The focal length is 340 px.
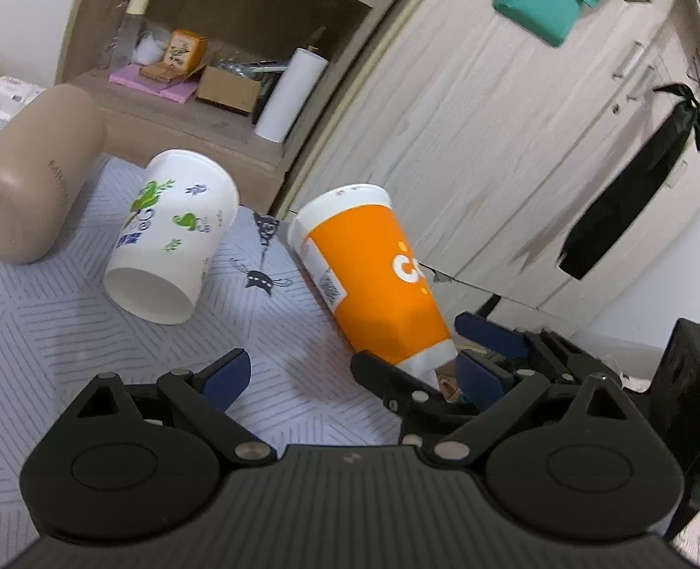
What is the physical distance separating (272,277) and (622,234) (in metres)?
0.623

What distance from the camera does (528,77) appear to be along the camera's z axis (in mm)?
396

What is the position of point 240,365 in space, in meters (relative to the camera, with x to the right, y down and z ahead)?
(-0.044, 0.033, 0.129)

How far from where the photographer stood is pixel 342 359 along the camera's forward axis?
233mm

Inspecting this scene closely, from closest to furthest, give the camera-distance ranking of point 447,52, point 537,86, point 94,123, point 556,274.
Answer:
1. point 94,123
2. point 447,52
3. point 537,86
4. point 556,274

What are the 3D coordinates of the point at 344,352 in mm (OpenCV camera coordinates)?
(-4, 48, 239)

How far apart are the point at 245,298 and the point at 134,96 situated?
0.506m

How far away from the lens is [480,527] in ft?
0.131

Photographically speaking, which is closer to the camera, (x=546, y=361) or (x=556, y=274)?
(x=546, y=361)

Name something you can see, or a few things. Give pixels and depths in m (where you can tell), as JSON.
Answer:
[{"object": "orange paper cup", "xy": [378, 270], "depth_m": 0.216}, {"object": "white roll", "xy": [290, 92], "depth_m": 0.508}, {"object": "brown bottle", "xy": [33, 174]}]

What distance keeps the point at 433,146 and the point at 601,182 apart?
1.337ft

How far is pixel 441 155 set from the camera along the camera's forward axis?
0.496 metres

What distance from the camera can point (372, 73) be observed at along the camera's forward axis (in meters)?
0.395

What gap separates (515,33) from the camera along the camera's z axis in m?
0.343

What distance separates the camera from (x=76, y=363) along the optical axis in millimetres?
128

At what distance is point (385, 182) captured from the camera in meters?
0.526

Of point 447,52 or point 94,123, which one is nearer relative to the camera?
point 94,123

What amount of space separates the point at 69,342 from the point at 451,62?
1.681ft
